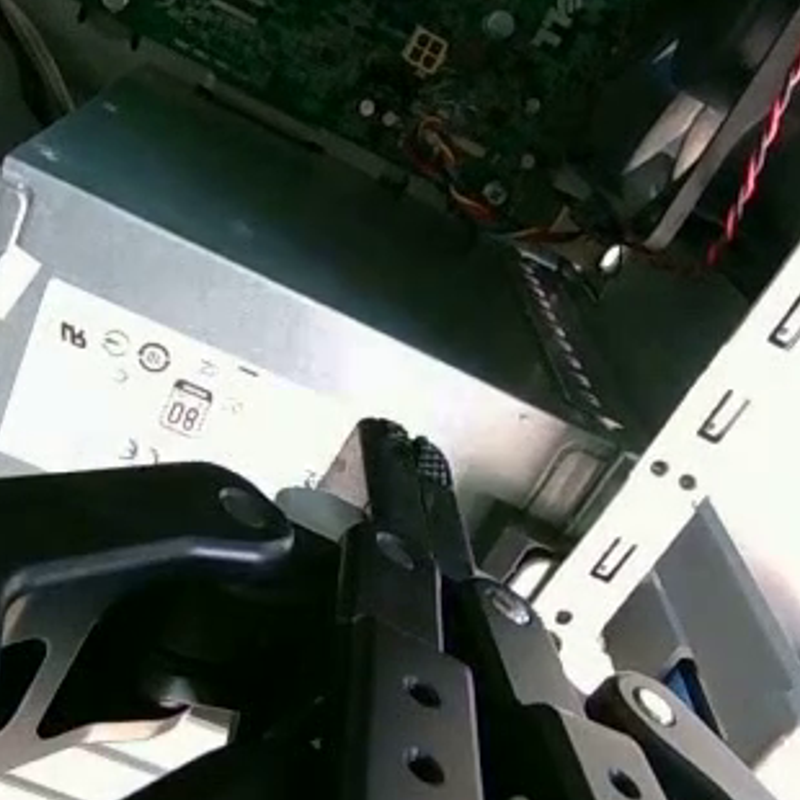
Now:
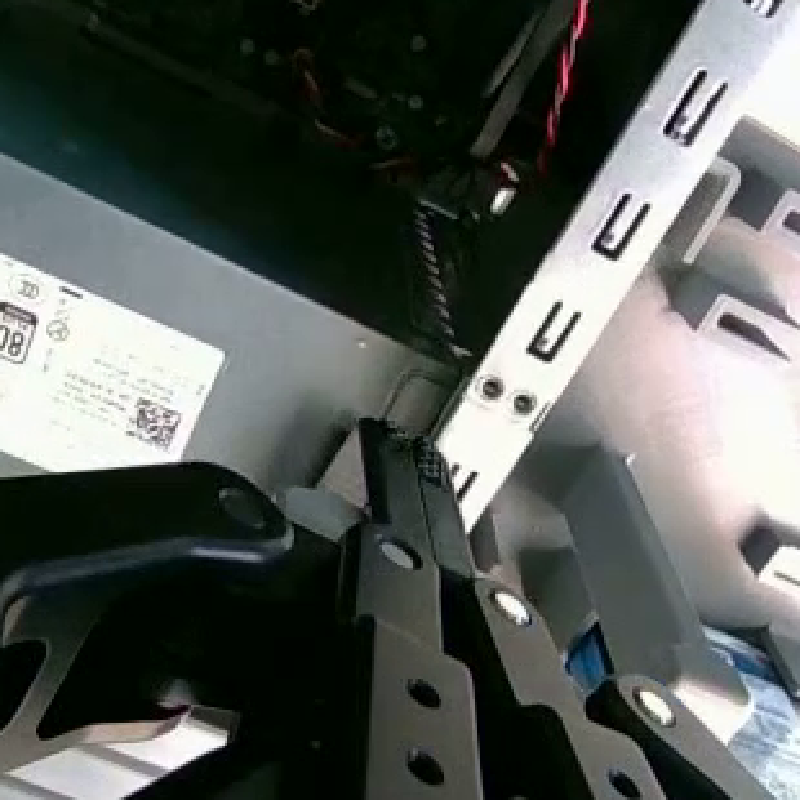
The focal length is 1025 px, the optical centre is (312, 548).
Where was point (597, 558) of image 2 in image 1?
[686, 597]
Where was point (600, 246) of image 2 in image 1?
[774, 338]
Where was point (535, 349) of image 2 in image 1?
[704, 432]
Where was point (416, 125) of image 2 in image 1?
[534, 186]
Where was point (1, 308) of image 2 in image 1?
[179, 385]
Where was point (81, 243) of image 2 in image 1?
[261, 326]
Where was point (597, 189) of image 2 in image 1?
[777, 287]
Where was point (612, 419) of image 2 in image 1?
hidden
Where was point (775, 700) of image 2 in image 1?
out of view
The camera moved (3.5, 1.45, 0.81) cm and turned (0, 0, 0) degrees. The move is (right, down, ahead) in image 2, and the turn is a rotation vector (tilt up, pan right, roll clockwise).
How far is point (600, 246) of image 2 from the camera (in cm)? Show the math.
Match in image 1: (774, 338)
Lens distortion: small
Without the rotation = (774, 338) rotated by (0, 0, 0) degrees = (774, 338)
Disparity in x = 774 − 600 = 174 px
Pixels from centre = 774 − 312 = 462 px
Depth = (focal length × move right − pixels from centre × move ahead) ÷ disparity = (1025 × 3.5 − 462 × 0.81) ÷ 174 = (3587.5 − 374.22) ÷ 174 = 3213.28 ÷ 174 = 18.5 cm
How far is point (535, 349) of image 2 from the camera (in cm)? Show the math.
Match in image 1: (704, 432)
Lens distortion: small
Without the rotation = (704, 432) rotated by (0, 0, 0) degrees = (704, 432)
Disparity in x = 704 − 535 = 169 px
Pixels from centre = 704 − 312 = 392 px
Depth = (focal length × move right − pixels from centre × move ahead) ÷ disparity = (1025 × 3.5 − 392 × 0.81) ÷ 169 = (3587.5 − 317.52) ÷ 169 = 3269.98 ÷ 169 = 19.3 cm
